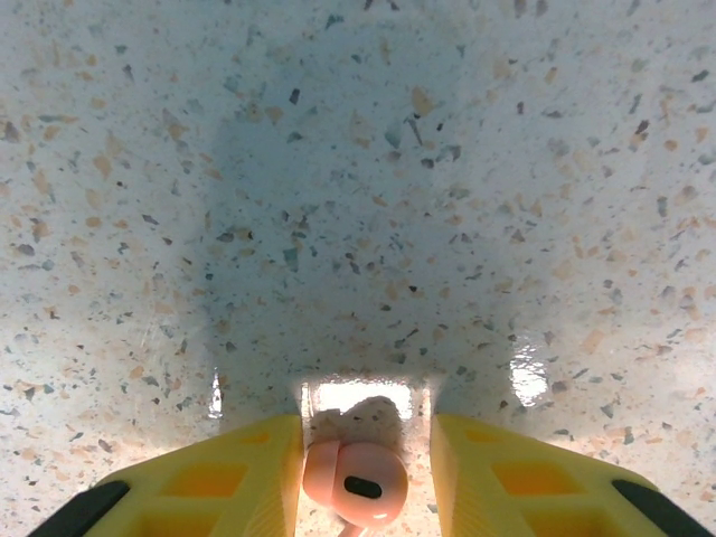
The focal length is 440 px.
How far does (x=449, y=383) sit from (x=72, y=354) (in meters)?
0.076

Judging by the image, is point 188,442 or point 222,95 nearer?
point 222,95

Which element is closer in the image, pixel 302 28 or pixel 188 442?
pixel 302 28

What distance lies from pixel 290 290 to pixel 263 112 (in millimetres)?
31

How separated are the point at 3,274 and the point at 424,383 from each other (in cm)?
8.3

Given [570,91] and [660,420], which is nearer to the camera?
[570,91]

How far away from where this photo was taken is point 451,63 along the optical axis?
6.8 cm

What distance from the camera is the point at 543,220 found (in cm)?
7.7

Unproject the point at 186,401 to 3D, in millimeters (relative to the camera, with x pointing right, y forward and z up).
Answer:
(-36, 90, -27)

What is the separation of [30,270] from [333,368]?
60mm

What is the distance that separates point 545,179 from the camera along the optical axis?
0.074 m

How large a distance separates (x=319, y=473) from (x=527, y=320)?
0.167 feet

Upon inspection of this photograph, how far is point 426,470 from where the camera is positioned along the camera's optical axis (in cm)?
9.7

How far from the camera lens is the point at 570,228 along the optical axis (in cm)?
7.7

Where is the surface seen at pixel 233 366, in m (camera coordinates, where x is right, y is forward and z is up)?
(-0.025, 0.087, -0.019)

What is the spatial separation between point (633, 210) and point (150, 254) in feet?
0.283

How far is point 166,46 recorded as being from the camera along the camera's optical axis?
67 millimetres

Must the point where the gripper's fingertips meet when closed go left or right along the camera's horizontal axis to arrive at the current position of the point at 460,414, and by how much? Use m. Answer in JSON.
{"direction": "right", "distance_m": 0.020}

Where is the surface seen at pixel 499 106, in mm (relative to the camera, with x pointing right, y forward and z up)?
(22, 70, 27)

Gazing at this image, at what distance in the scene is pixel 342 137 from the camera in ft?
0.236

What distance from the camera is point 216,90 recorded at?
0.227 ft

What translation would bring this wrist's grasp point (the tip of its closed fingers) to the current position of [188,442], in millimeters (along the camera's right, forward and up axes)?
(-38, 1, -2)

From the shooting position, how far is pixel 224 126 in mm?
71

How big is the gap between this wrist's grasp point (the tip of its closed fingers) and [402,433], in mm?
8
